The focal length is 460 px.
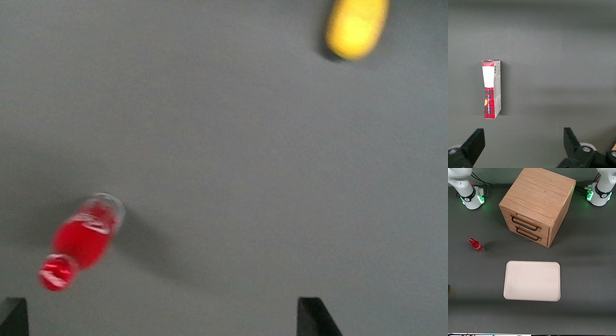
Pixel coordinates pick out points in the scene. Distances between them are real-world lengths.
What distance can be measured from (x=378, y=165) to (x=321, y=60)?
0.487ft

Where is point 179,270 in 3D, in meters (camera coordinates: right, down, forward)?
(-0.058, 0.133, 0.599)

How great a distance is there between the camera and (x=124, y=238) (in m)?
0.586

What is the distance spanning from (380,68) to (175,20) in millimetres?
252

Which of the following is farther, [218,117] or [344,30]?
[218,117]

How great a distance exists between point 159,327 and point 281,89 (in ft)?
1.146

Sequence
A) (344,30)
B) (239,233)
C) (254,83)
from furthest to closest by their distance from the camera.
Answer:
(239,233) > (254,83) > (344,30)

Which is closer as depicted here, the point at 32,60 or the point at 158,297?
the point at 32,60

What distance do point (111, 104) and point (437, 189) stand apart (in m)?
0.420

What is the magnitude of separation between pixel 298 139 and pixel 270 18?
0.149 meters

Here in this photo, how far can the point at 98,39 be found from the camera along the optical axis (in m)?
0.532

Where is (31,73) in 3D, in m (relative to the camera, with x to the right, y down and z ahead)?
(-0.235, -0.116, 0.536)

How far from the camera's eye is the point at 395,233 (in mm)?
603

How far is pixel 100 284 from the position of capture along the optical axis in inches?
23.55

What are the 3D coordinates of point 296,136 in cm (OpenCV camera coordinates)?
(8.8, -4.0, 57.0)

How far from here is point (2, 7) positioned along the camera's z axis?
0.517 meters

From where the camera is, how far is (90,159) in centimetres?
56.2

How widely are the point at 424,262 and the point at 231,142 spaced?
0.296 meters

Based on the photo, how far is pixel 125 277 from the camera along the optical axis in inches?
23.51

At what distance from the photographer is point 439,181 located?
0.592 metres

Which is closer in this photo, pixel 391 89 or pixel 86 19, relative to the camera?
pixel 86 19

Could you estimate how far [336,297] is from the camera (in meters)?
0.618

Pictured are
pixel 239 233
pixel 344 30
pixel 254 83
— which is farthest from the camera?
pixel 239 233
